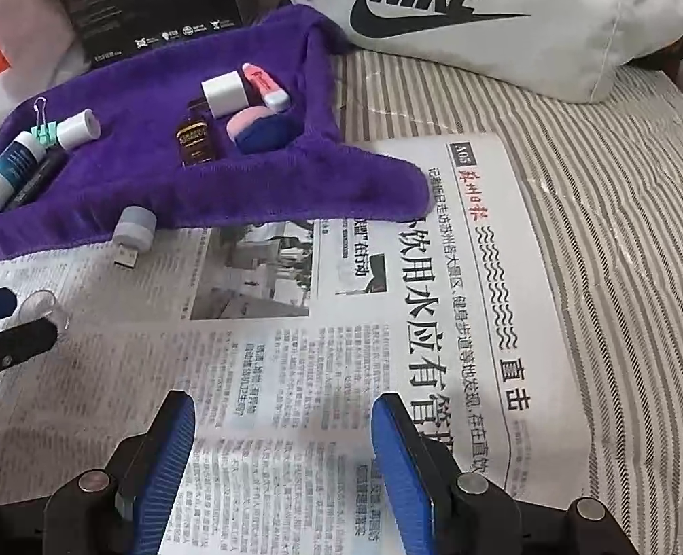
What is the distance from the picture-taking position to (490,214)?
0.209m

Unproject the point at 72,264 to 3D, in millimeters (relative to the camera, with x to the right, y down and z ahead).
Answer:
(-172, -10, 229)

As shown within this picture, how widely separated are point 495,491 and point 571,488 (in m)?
0.087

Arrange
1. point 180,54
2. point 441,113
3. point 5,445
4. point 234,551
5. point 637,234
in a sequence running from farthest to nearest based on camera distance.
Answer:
point 180,54
point 441,113
point 637,234
point 5,445
point 234,551

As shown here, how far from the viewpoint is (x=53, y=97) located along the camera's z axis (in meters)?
0.335

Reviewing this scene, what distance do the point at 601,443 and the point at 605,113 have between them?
0.262m

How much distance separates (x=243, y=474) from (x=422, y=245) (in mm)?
134

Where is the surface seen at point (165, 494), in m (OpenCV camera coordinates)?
(-0.037, 0.047, 0.076)

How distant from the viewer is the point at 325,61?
0.273 meters

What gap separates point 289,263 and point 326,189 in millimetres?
43

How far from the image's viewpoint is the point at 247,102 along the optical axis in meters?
0.288

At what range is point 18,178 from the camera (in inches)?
10.86

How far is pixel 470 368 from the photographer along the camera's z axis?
166 millimetres

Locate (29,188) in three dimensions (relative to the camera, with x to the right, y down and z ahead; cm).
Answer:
(-24.9, -7.7, 26.4)

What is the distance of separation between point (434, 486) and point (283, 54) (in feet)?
1.136

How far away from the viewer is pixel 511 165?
223mm

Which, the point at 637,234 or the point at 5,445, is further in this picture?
the point at 637,234

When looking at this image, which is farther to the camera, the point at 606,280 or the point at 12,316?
the point at 12,316

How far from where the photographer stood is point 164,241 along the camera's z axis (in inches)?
9.08

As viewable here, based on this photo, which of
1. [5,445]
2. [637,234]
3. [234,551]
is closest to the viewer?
[234,551]

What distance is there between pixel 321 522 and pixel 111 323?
0.491 ft

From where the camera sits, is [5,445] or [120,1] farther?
[120,1]

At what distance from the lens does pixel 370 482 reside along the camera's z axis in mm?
140
